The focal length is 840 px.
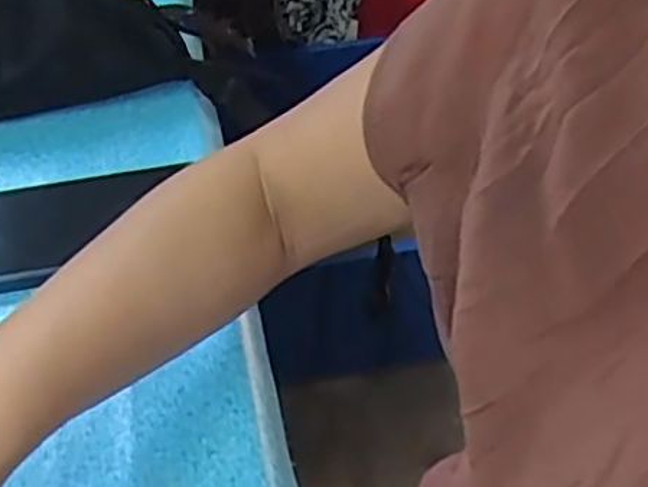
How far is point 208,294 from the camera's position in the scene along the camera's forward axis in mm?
384

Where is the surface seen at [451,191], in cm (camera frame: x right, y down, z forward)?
(5.0, -2.1, 34.8)

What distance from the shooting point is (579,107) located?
0.276m

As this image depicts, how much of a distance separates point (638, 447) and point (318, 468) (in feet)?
3.279

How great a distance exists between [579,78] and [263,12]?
4.674 feet

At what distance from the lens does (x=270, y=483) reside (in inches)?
15.86

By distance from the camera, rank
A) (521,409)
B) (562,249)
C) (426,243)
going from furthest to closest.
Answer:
1. (426,243)
2. (521,409)
3. (562,249)

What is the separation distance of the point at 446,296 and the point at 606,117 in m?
0.127

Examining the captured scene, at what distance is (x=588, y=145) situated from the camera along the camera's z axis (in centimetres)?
27.8

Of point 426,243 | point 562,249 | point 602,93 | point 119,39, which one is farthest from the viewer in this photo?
point 119,39

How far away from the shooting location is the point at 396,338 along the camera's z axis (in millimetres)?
1359

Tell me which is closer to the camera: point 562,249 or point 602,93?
point 602,93

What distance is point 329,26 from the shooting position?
1.542m

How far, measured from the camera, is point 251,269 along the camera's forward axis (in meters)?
0.397

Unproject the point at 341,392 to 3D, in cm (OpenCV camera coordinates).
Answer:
(2.4, 23.1, 133.7)

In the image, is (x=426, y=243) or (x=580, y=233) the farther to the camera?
(x=426, y=243)

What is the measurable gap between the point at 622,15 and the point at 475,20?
64 millimetres

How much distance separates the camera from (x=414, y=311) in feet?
4.411

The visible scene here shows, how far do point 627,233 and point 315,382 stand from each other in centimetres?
107.3

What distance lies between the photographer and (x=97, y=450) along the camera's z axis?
0.408 m

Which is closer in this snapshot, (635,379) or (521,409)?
(635,379)

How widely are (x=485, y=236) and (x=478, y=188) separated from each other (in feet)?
0.059

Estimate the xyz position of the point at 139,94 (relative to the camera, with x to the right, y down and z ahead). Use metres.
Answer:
(-0.135, -0.109, 0.600)
